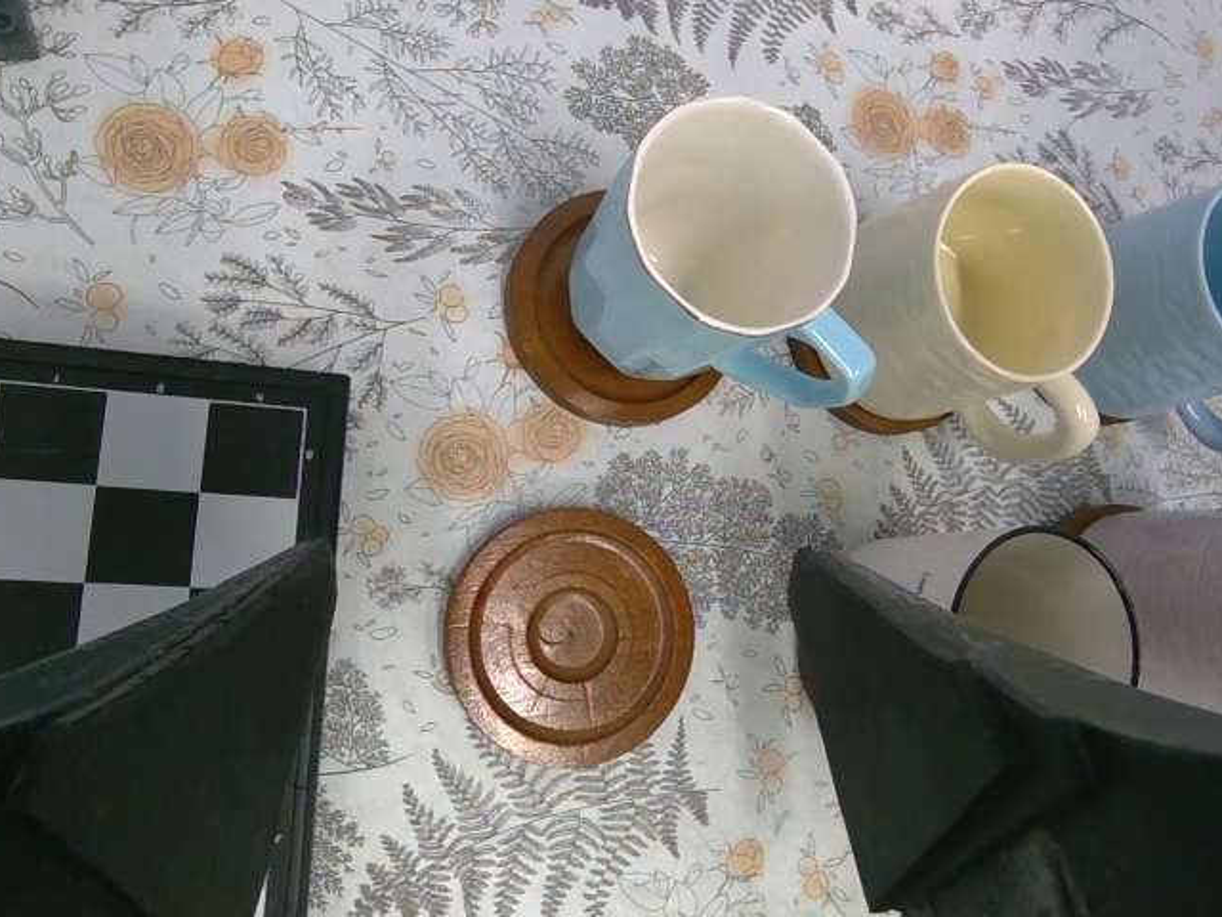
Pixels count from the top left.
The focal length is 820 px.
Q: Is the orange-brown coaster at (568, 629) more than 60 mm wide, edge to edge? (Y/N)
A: Y
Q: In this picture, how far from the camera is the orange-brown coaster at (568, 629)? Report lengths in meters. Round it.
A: 0.35 m
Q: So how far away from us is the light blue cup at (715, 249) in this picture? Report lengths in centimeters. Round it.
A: 34 cm
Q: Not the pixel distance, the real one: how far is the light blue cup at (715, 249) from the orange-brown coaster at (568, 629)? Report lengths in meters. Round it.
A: 0.17 m
